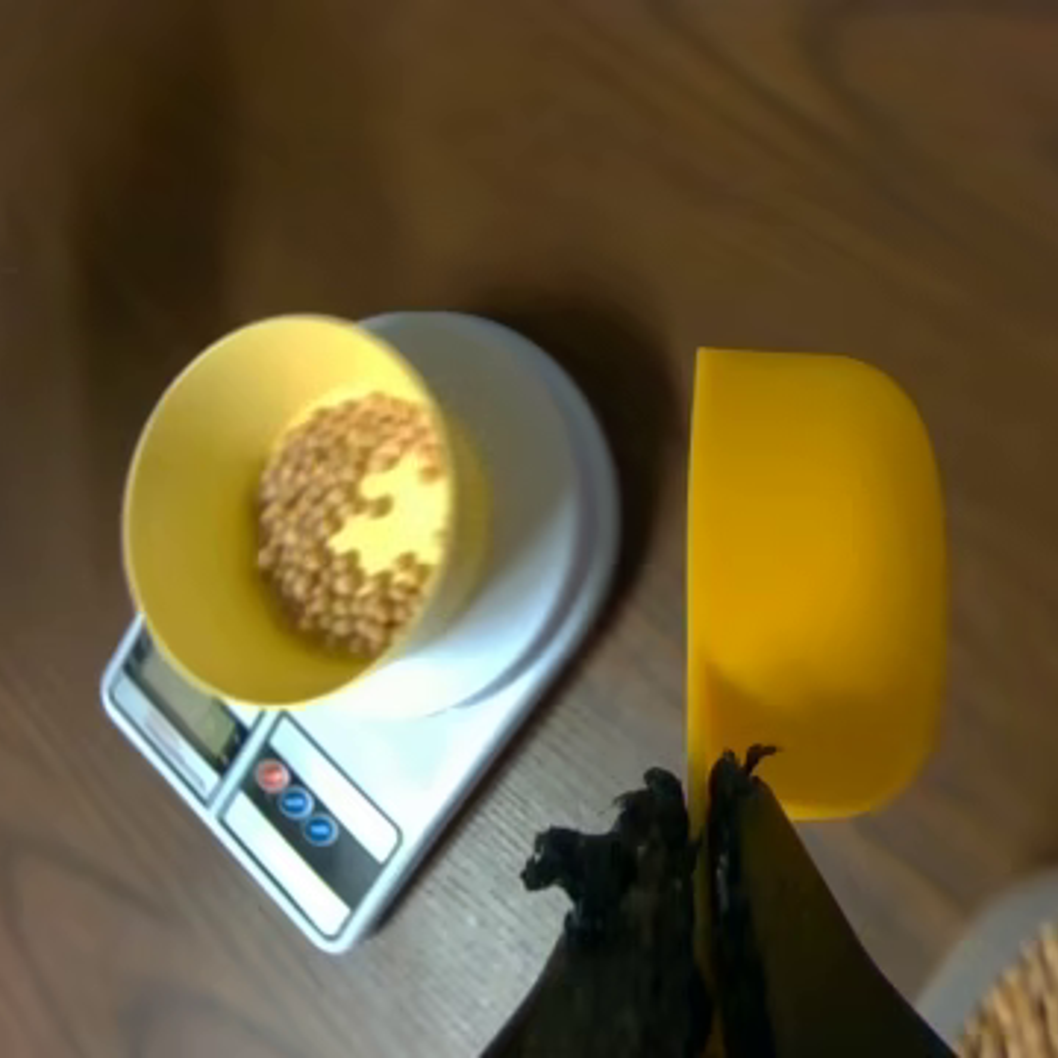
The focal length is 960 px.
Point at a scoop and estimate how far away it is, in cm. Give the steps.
Position in the image: (815, 495)
Opposite edges: (817, 357), (817, 818)
Span in the image = 818 - 357 = 461 px
Actual span ≈ 5.9 cm
Depth = focal length * actual span / span in the image = 960 * 5.9 / 461 = 12.3 cm
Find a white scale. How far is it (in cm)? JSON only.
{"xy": [324, 789], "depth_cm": 34.3}
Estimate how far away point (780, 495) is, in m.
0.12
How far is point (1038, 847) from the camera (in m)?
0.29
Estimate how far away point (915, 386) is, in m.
0.32
